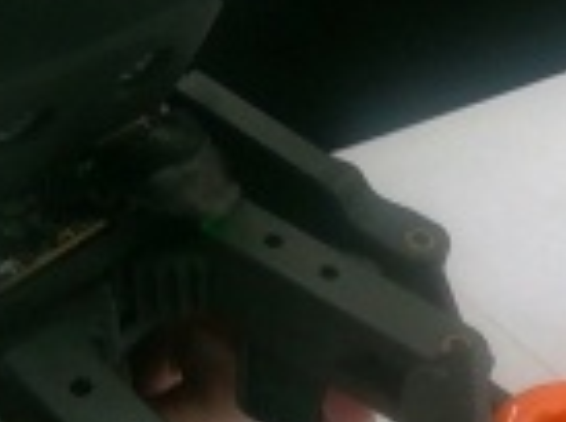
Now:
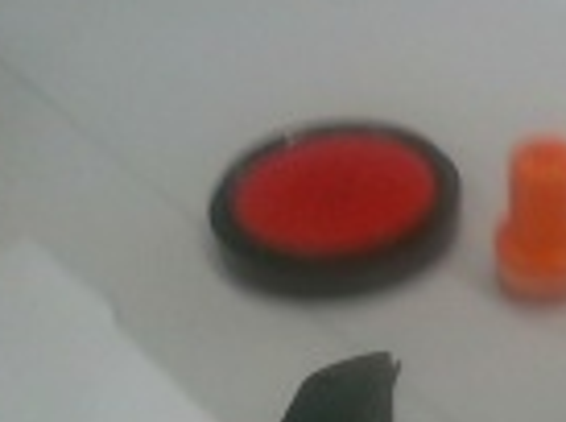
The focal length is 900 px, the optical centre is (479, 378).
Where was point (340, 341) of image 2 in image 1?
out of view
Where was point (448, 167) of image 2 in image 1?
out of view
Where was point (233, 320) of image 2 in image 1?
out of view
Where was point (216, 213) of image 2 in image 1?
out of view
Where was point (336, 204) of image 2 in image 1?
out of view
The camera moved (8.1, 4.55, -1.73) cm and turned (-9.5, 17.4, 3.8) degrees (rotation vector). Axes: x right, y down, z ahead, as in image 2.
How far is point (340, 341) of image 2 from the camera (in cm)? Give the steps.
Same point in image 1: out of view, so can't triangulate
Depth by eye ≈ 22.1 cm
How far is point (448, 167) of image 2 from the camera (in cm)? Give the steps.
Same point in image 1: out of view, so can't triangulate
Depth by eye ≈ 24.9 cm
